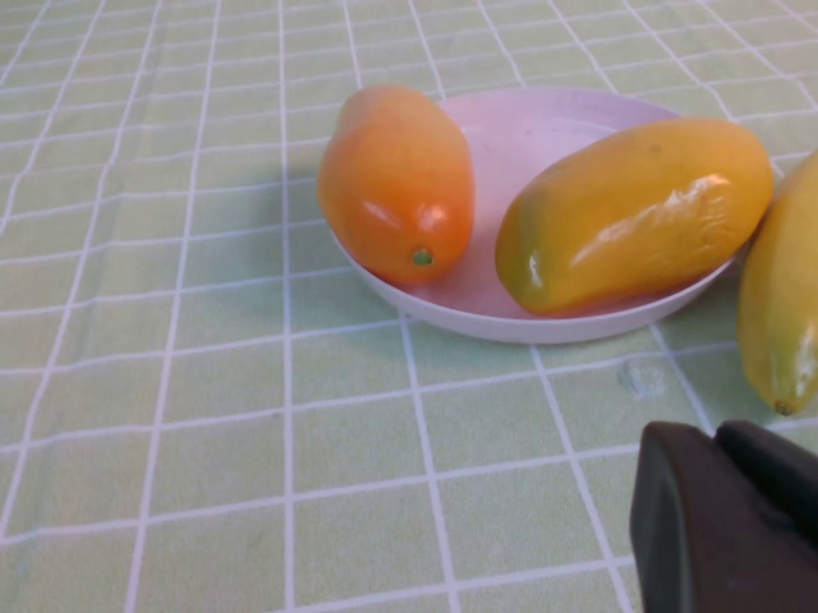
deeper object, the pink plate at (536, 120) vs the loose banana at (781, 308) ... The pink plate.
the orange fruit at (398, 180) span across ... 2.6 inches.
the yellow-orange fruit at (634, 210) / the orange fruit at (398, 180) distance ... 3.3 inches.
